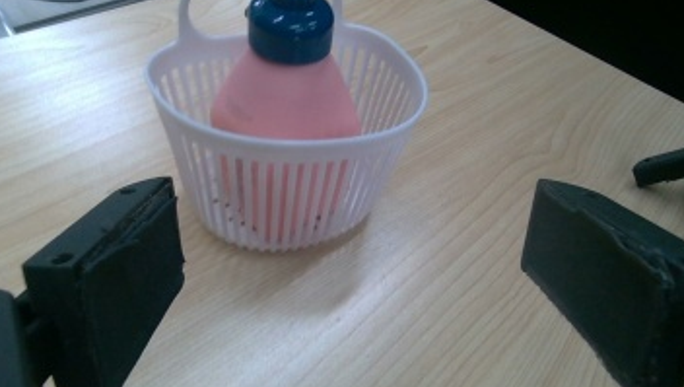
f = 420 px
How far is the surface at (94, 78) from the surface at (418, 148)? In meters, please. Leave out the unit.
0.267
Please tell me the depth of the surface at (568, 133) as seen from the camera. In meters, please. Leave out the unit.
0.374
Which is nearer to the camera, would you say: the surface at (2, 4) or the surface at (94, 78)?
surface at (94, 78)
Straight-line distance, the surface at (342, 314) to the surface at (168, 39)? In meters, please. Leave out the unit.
0.302
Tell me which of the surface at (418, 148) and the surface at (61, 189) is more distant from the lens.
surface at (418, 148)
